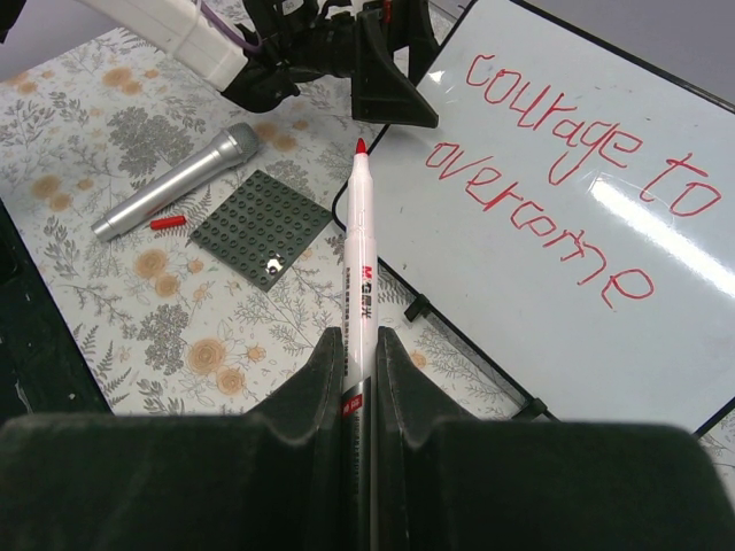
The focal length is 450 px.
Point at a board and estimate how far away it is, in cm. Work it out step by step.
Pixel: (559, 218)
Edge pixels: (505, 371), (652, 70)
Size in pixels = √((652 - 505)² + (371 - 70)²) = 335 px
Actual size ≈ 30.1 cm
Distance = focal length × actual size / size in pixels = 450 × 30.1 / 335 = 40.4 cm
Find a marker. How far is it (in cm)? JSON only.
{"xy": [361, 257], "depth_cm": 12.9}
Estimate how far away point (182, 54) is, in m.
0.45
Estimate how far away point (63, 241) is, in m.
0.57
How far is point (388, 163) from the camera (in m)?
0.51
